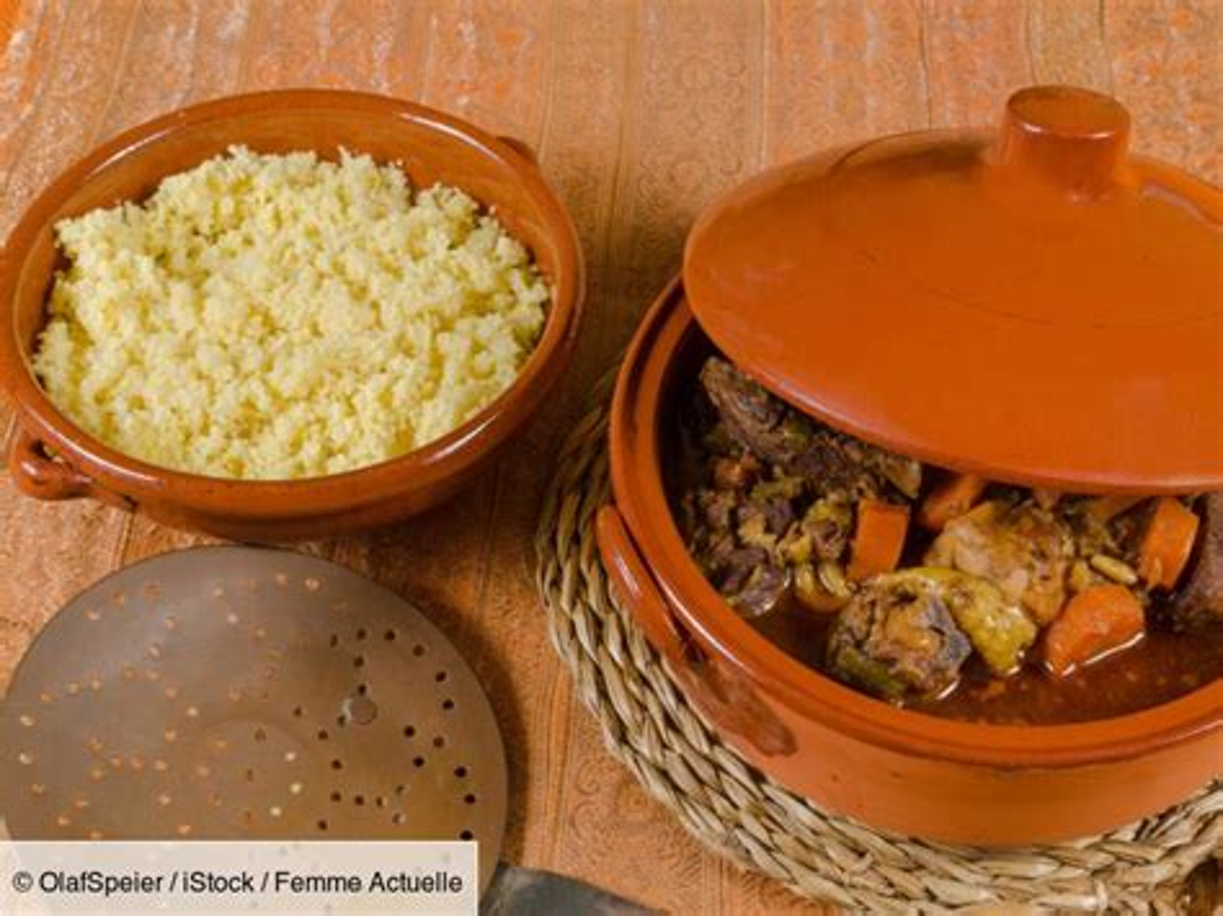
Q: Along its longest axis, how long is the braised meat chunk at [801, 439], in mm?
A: 87
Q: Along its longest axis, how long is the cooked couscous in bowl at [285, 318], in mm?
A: 215
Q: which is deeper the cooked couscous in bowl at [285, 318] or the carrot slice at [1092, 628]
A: cooked couscous in bowl
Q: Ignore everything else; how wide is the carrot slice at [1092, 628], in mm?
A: 23
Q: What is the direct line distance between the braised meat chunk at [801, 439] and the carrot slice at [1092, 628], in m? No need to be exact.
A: 0.12
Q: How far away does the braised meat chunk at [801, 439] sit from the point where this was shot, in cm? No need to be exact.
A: 80
